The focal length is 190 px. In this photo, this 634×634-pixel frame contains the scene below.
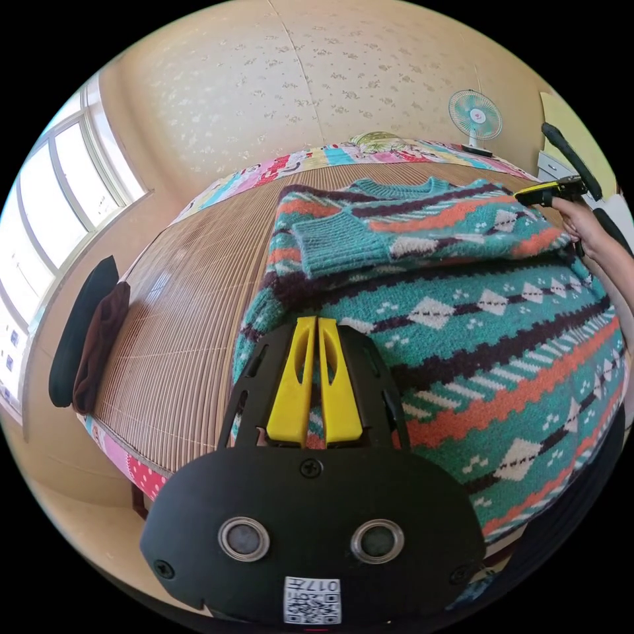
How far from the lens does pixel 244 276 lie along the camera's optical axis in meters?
0.288

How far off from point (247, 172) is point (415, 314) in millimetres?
1510

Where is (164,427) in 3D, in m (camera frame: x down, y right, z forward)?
(0.135, -0.203, 0.171)

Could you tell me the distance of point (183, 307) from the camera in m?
0.293

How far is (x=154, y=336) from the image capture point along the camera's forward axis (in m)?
0.274

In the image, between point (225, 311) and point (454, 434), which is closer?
point (454, 434)

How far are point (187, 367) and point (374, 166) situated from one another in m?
0.846

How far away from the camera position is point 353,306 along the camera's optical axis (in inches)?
7.20

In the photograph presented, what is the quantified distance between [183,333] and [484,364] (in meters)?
0.380

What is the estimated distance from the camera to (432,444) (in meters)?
0.102

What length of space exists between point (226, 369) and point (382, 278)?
0.204 m

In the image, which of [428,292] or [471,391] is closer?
[471,391]

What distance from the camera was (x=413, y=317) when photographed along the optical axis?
160mm

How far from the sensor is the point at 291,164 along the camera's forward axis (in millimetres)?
814

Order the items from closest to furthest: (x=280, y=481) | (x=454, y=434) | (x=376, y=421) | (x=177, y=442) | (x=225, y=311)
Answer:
(x=280, y=481) → (x=376, y=421) → (x=454, y=434) → (x=177, y=442) → (x=225, y=311)

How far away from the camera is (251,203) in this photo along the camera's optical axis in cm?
53.8

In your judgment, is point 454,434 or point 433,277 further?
point 433,277

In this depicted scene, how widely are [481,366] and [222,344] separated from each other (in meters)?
0.277

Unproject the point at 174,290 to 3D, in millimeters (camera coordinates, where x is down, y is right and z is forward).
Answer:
(-74, -325, 341)

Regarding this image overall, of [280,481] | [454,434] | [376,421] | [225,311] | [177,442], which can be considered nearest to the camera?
[280,481]

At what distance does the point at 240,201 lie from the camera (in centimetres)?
59.0

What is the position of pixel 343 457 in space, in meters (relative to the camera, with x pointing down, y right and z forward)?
(0.041, 0.007, 0.048)

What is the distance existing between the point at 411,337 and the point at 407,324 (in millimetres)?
13
